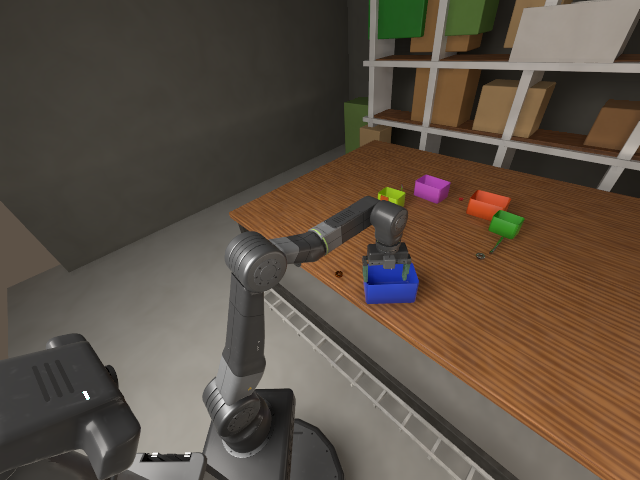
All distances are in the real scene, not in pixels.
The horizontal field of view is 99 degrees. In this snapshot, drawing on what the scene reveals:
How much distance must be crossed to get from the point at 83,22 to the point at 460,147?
4179 mm

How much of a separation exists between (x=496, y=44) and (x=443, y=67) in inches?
44.92

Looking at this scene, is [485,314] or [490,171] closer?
[485,314]

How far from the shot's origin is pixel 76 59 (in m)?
2.282

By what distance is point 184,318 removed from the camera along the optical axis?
2246 mm

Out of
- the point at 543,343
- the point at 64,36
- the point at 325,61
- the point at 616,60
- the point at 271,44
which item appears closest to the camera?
the point at 543,343

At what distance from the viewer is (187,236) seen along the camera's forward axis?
3.159 metres

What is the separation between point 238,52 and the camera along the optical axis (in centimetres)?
313.4

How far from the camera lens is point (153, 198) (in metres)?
3.127

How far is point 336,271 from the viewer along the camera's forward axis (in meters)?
1.392

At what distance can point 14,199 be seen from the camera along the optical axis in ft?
7.733

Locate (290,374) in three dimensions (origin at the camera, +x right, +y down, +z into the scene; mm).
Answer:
(-196, 893, 1808)

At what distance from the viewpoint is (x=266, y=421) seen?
79.3 cm

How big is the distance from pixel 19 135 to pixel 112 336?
1.817 metres

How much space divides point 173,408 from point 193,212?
7.915ft

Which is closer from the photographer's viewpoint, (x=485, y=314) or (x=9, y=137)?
(x=485, y=314)

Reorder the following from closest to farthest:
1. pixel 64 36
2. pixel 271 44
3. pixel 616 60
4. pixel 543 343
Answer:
pixel 543 343, pixel 616 60, pixel 64 36, pixel 271 44

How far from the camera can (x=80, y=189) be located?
8.661ft

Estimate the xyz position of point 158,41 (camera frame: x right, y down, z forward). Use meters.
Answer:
(-1.544, -1.898, 2.603)

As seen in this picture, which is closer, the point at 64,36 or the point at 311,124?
the point at 64,36

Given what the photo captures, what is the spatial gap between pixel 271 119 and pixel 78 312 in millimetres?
3057

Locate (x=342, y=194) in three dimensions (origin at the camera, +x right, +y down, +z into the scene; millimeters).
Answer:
(167, -337, 2015)

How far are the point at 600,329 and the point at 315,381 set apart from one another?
1.434 m
